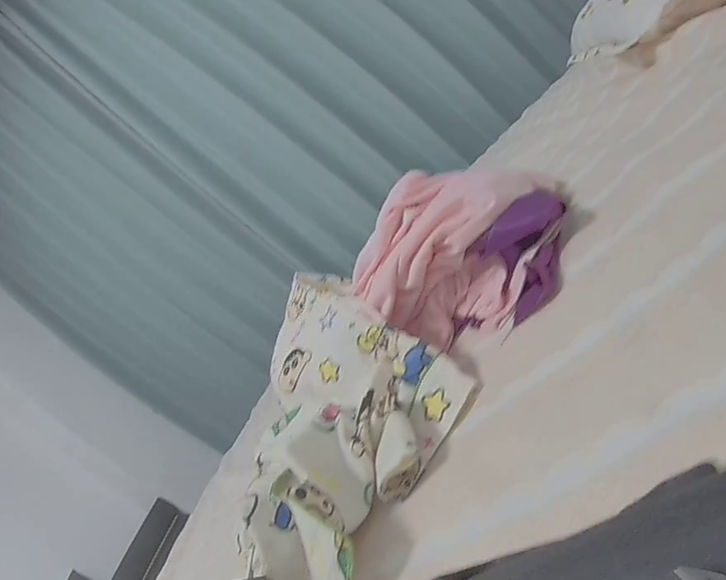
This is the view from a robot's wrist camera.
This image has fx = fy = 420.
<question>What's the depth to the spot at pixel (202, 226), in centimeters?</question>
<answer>194 centimetres</answer>
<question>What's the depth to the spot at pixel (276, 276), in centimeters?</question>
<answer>196 centimetres</answer>
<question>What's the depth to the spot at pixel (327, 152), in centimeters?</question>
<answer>164 centimetres</answer>
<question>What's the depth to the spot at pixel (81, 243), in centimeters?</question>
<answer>217 centimetres</answer>
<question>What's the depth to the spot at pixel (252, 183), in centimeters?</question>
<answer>178 centimetres</answer>
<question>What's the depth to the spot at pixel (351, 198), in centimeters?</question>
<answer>170 centimetres</answer>
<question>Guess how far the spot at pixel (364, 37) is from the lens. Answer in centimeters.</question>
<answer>142 centimetres</answer>
